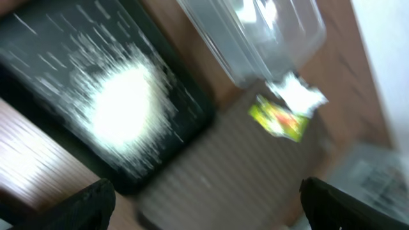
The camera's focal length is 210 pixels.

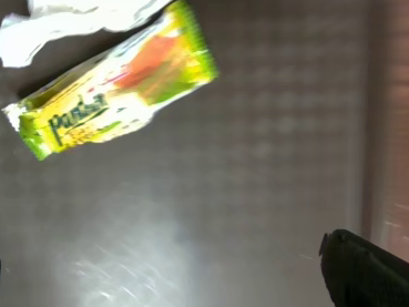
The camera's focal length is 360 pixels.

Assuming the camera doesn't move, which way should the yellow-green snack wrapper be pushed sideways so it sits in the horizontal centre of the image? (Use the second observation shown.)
right

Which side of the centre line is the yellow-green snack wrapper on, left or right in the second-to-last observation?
right

